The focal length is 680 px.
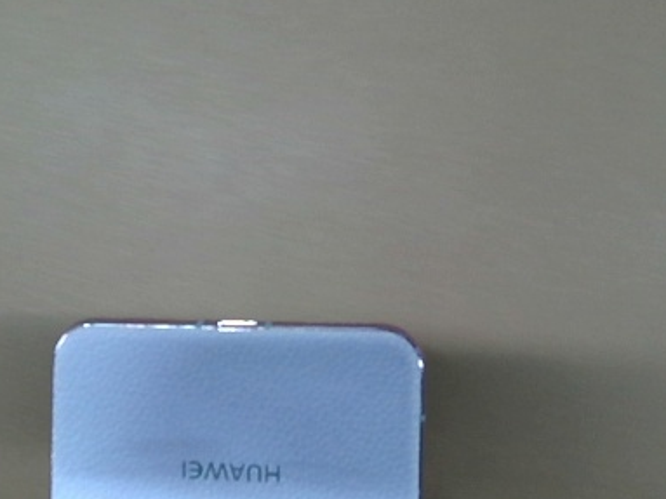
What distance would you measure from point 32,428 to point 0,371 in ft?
0.057

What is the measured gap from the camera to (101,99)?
17.2 centimetres

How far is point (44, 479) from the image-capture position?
16.9 centimetres

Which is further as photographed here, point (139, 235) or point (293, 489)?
point (139, 235)

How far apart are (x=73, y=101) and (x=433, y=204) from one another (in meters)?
0.097

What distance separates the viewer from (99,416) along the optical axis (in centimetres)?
12.4

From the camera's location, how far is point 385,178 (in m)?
0.178

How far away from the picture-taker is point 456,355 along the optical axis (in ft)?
0.590

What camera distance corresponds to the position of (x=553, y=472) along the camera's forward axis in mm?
182

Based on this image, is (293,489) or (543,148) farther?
(543,148)

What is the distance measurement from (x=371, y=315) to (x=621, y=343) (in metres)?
0.067

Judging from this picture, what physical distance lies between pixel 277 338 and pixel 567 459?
100mm

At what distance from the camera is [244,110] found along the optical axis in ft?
0.574

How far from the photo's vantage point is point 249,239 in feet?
0.574

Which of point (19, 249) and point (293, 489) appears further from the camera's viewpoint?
point (19, 249)

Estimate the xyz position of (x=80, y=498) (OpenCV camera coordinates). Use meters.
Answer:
(-0.048, 0.048, 0.123)

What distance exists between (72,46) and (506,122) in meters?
0.114

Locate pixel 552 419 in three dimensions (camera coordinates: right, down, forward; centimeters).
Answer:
(5.8, 4.6, 18.2)

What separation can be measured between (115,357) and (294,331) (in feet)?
0.114

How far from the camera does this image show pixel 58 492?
124 mm

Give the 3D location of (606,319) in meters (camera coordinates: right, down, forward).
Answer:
(0.072, 0.019, 0.183)
